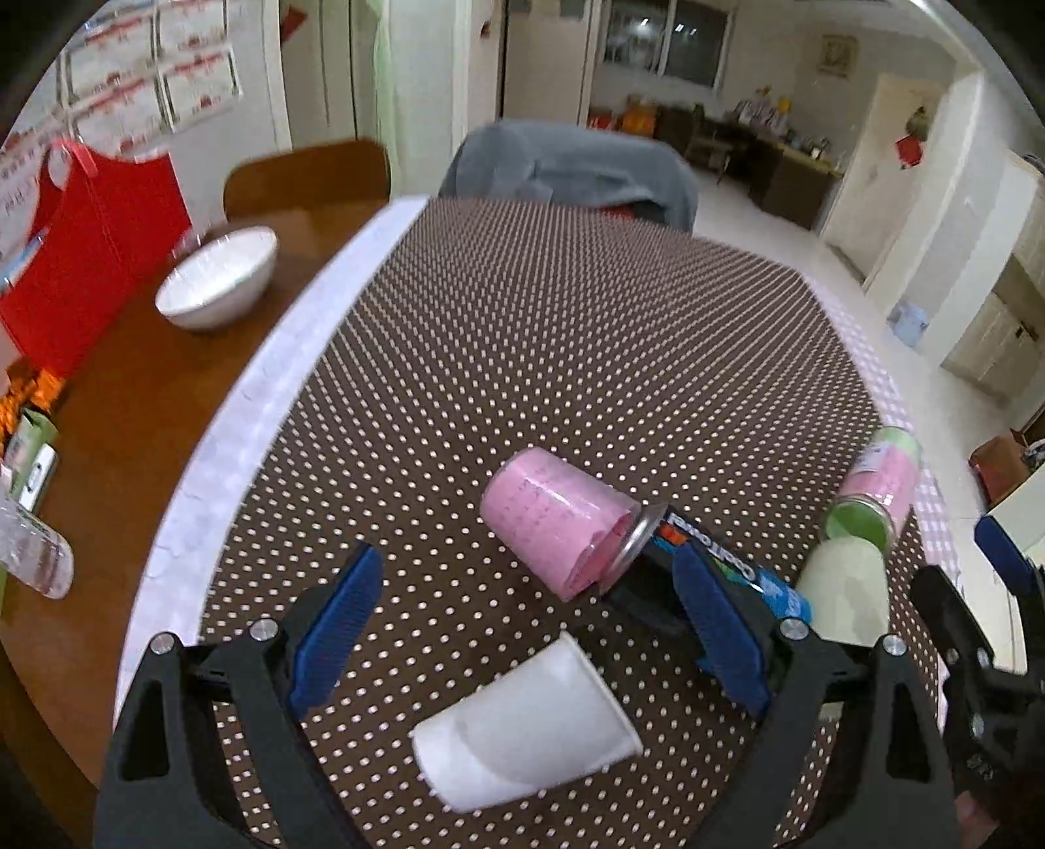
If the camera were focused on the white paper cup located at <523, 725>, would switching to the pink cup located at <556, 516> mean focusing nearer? No.
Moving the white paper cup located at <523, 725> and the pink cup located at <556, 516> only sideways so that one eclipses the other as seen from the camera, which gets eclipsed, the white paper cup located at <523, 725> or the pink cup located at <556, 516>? The pink cup.
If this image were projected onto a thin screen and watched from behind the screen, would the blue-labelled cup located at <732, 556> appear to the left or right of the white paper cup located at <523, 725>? Left.
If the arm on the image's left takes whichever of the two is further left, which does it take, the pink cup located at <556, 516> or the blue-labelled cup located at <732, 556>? The pink cup.
